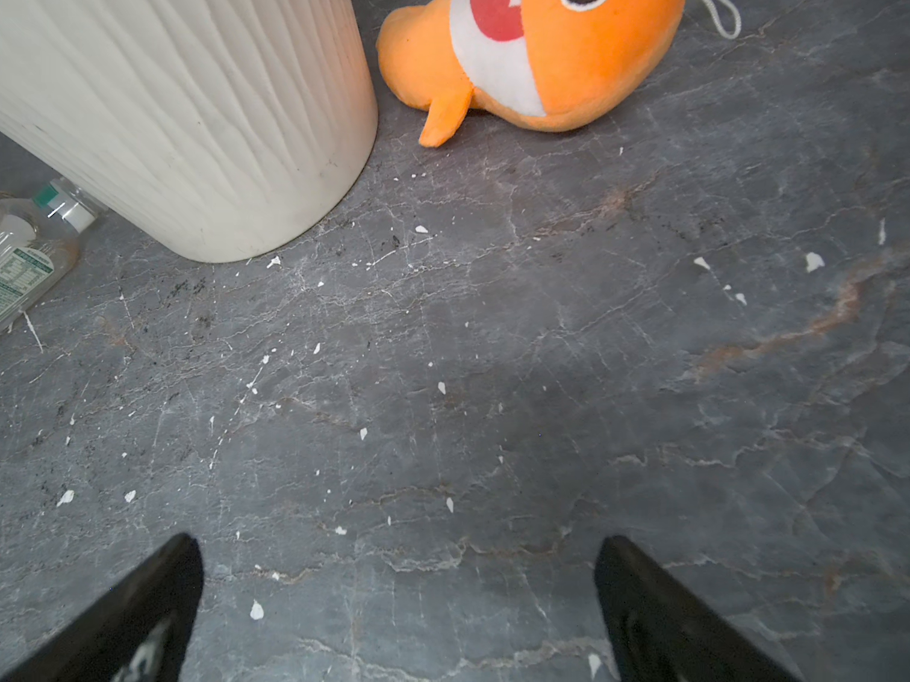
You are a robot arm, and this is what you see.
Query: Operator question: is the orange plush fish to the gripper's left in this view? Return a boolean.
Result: false
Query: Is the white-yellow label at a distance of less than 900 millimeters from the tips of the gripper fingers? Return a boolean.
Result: true
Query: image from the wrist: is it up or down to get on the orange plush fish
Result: up
